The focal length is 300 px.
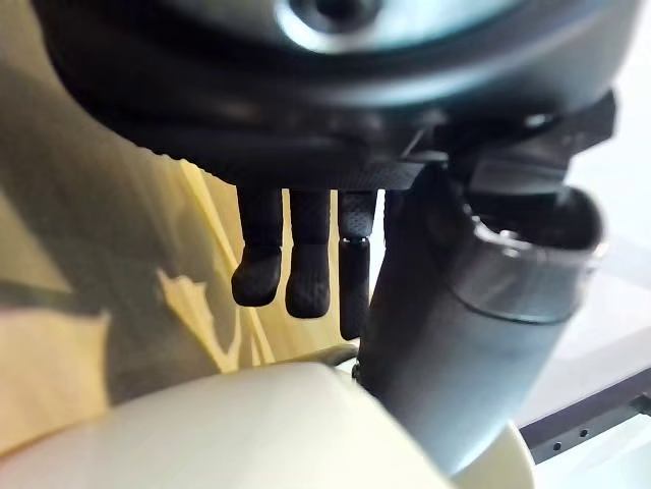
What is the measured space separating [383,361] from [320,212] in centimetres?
7.4

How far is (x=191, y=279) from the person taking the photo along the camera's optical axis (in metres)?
0.13

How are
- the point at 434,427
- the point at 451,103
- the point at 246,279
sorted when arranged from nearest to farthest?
the point at 451,103, the point at 434,427, the point at 246,279

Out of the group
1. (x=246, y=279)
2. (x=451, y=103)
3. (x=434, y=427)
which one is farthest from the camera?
(x=246, y=279)

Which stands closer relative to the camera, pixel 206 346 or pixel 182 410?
pixel 182 410

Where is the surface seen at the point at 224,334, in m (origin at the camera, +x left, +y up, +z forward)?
(0.055, -0.037, 0.148)

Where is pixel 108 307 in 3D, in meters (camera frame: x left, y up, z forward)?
(0.064, -0.014, 0.085)

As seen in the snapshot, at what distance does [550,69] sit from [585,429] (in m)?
0.38

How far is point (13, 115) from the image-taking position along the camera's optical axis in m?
0.07

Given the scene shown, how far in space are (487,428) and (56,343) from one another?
97mm

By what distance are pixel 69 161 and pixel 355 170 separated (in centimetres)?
8.4

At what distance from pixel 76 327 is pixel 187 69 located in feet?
0.23

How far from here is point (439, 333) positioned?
0.06 metres

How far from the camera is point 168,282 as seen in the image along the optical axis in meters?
0.12

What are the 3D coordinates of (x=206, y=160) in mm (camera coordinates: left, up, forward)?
(26, 19, 60)

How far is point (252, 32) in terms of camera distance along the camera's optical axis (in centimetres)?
3.7

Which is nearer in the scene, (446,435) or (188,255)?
(446,435)

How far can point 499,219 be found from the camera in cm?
5.2

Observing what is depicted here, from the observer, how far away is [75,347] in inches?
2.84

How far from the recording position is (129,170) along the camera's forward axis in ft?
0.37

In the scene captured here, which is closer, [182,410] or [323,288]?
[182,410]

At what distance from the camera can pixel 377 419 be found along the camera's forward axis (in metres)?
0.06

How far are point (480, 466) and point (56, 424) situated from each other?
14.0 centimetres
